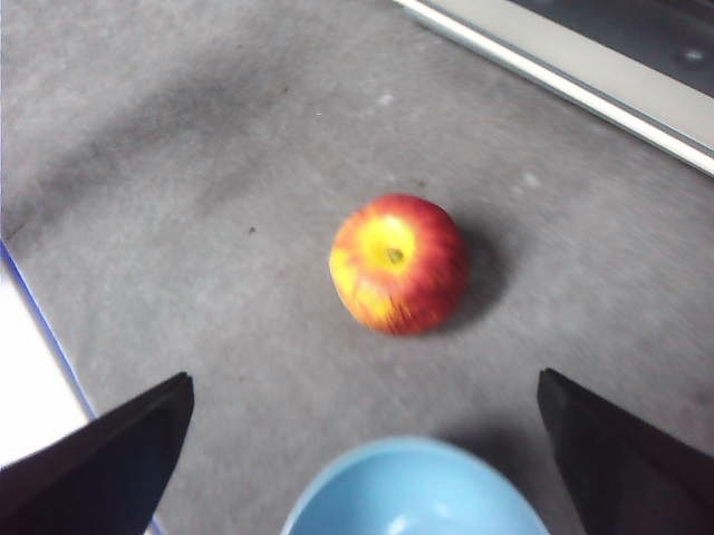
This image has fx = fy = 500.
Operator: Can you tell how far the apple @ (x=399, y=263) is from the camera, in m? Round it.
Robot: 0.25 metres
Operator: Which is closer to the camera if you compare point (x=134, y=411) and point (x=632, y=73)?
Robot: Point (x=134, y=411)
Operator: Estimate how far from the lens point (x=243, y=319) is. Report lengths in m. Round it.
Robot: 0.33 metres
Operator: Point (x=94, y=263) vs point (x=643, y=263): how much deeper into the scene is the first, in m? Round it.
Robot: 0.10 metres
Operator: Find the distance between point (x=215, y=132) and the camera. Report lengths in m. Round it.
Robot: 0.40 metres
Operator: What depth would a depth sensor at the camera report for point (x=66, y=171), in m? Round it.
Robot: 0.43 metres
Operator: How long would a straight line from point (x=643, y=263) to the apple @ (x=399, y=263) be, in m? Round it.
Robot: 0.14 metres
